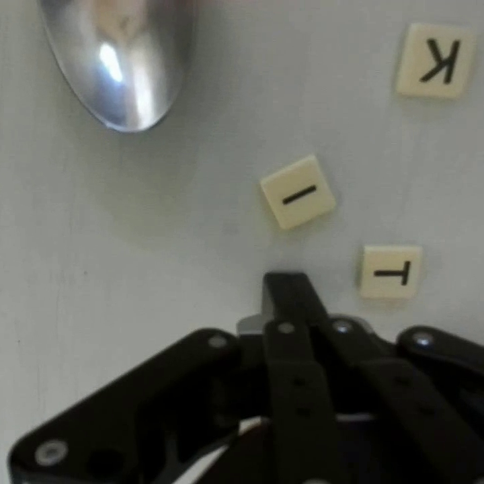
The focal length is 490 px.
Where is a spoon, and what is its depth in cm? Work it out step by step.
Position in the image: (124, 60)
Opposite edges: (58, 66), (189, 66)
Size in the image = 189 - 58 = 131 px
True size ≈ 3.3 cm
Distance from the camera = focal length × true size / size in the image = 490 × 3.3 / 131 = 12.3 cm
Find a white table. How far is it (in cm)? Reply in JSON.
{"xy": [22, 282], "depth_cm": 17.0}
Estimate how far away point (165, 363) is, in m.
0.111
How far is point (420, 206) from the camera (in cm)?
15.7
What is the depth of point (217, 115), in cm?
14.7
